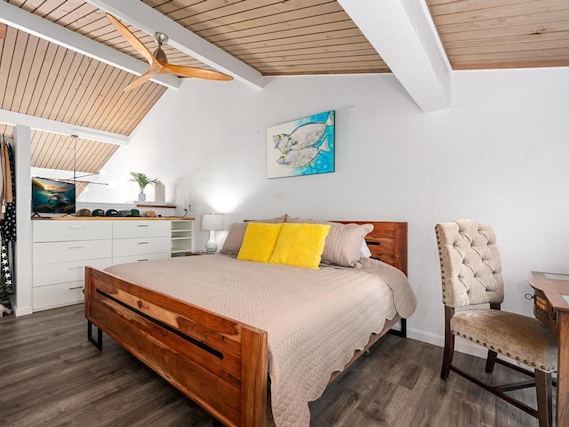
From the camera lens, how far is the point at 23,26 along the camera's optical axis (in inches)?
110

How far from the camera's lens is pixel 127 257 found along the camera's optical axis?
378 cm

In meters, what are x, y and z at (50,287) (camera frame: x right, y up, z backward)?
(-2.62, -0.83, -3.09)

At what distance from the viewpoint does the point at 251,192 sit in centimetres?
386

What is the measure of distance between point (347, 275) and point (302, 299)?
701 millimetres

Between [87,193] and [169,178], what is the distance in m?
3.02

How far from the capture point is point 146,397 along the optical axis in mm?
1645

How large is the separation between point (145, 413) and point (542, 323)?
2.23 metres

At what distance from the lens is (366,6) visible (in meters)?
1.31

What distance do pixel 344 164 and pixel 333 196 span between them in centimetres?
35

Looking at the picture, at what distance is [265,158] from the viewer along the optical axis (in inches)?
146

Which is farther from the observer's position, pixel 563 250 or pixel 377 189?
pixel 377 189

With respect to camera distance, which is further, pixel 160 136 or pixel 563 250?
pixel 160 136

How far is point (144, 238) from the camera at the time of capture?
3973 mm

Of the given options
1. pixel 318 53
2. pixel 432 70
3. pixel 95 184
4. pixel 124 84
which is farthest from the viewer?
pixel 95 184

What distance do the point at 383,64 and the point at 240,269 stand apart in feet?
7.45

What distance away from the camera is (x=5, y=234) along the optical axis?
283cm

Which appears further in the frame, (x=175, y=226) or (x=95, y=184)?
(x=95, y=184)

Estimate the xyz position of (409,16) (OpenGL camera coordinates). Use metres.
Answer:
(0.60, 0.95, -1.41)

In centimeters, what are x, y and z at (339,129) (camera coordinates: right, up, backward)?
(57, 89, -307)

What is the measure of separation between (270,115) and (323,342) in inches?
117

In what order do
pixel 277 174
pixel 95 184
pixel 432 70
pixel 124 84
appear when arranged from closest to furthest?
1. pixel 432 70
2. pixel 277 174
3. pixel 124 84
4. pixel 95 184

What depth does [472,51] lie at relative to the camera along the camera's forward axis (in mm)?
2137
